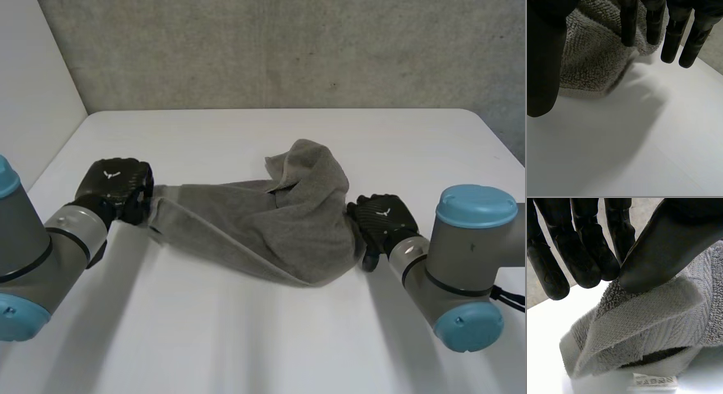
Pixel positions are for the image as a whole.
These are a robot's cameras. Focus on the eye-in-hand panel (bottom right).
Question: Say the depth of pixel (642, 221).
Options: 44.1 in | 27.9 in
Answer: 27.9 in

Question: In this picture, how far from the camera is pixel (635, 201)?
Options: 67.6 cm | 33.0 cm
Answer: 67.6 cm

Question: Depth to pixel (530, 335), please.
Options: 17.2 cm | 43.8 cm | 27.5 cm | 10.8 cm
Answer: 43.8 cm

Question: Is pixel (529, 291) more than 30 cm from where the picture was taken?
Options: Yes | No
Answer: Yes

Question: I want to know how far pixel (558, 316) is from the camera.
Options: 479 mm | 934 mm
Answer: 479 mm

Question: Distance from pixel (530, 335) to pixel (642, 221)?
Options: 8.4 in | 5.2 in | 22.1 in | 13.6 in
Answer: 22.1 in

